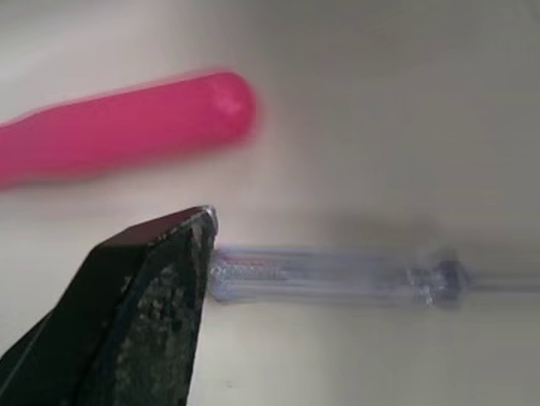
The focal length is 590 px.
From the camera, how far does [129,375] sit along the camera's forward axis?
68 millimetres

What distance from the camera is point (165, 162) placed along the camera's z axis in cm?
15.6

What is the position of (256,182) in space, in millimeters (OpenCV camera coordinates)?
(-3, -5, 151)

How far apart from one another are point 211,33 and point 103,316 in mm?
107

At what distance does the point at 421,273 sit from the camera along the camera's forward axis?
140 millimetres

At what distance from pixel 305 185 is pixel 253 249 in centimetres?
2.1

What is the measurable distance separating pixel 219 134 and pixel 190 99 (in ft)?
0.04

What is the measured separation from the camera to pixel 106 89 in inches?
6.36

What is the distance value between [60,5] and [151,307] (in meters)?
0.12

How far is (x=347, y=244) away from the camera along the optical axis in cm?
14.5

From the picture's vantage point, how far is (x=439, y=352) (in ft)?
0.45

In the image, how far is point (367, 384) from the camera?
0.464 ft

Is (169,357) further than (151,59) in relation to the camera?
No

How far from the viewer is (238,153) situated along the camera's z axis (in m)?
0.15

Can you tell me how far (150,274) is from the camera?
2.94 inches

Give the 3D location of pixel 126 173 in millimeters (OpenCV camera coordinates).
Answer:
(-36, -8, 158)

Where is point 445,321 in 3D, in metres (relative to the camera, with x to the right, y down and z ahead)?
(0.041, 0.028, 0.137)

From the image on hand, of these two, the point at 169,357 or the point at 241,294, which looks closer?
the point at 169,357

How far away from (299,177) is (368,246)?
0.96 inches
